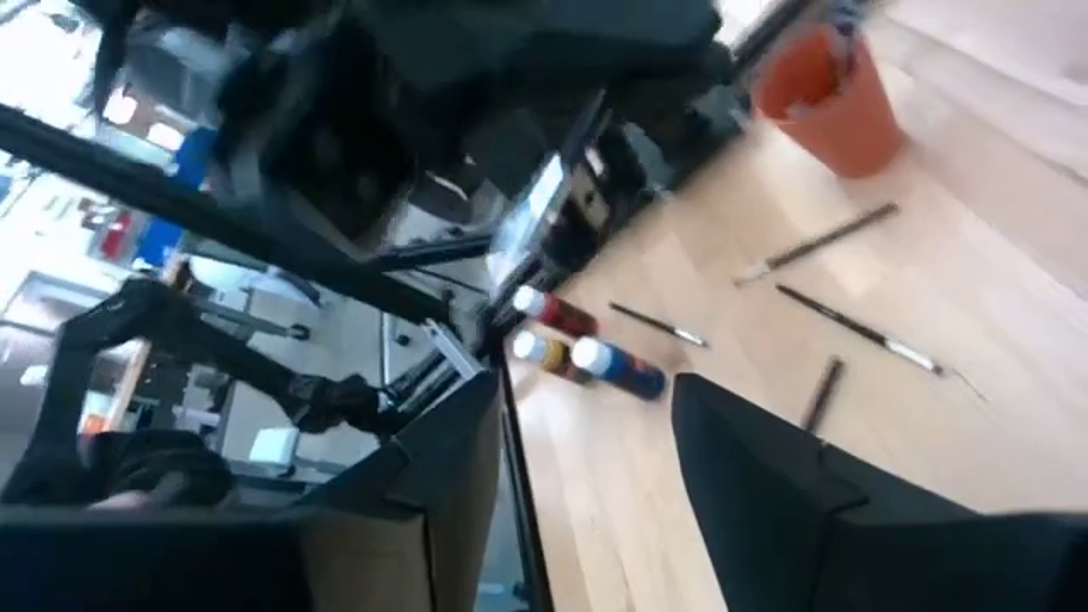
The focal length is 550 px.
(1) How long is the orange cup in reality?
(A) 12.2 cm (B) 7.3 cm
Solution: (A) 12.2 cm
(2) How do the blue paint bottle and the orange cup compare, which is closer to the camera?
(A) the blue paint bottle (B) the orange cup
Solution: (B) the orange cup
